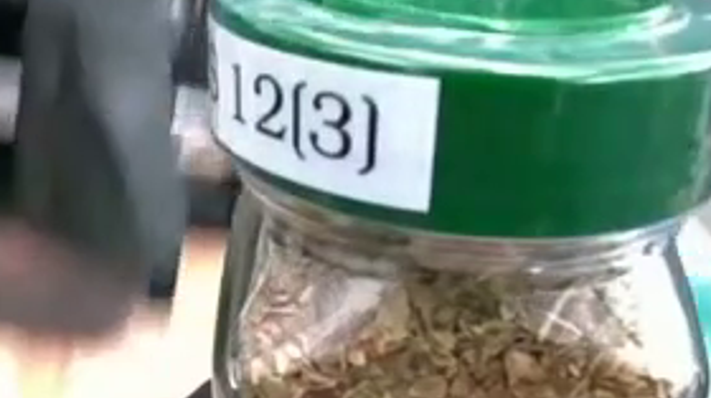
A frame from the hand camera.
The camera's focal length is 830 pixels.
Looking at this photo, what's the depth of the spot at (661, 173)?
(1) 289 millimeters
(2) 136 millimeters
(3) 64 millimeters
3
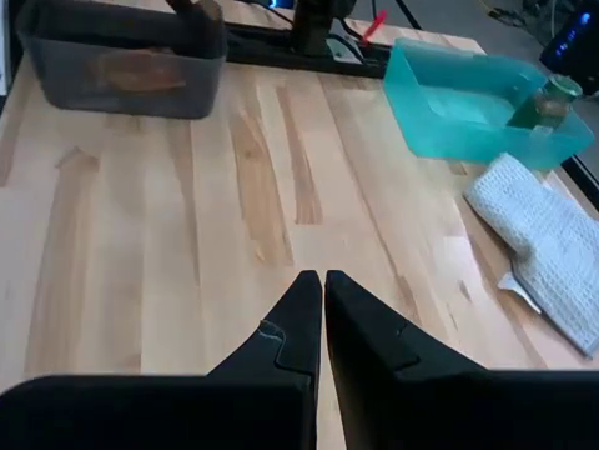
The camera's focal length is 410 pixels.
Looking at this photo, what's the depth of the spot at (348, 219)?
(1) 266 millimeters
(2) 435 millimeters
(3) 709 millimeters
2
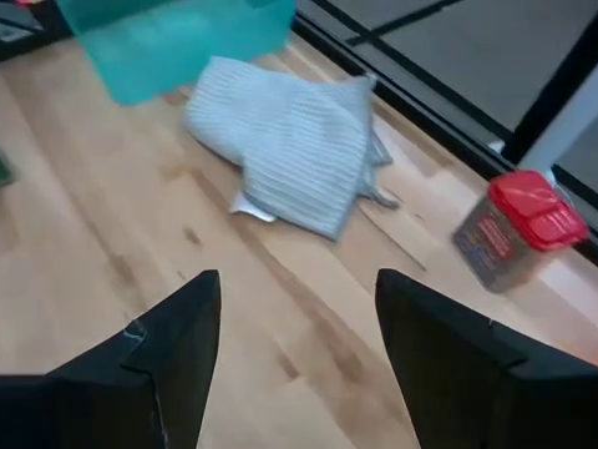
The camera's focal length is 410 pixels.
Looking at this photo, what's the depth of the spot at (516, 100)?
(1) 5627 millimeters
(2) 3228 millimeters
(3) 1851 millimeters
(4) 1062 millimeters
3
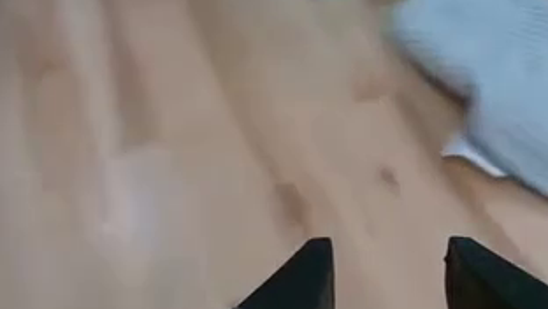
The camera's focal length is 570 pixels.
Looking at this photo, what's the depth of the spot at (86, 162)?
(1) 213 millimeters
(2) 398 millimeters
(3) 1388 millimeters
(4) 744 millimeters
2
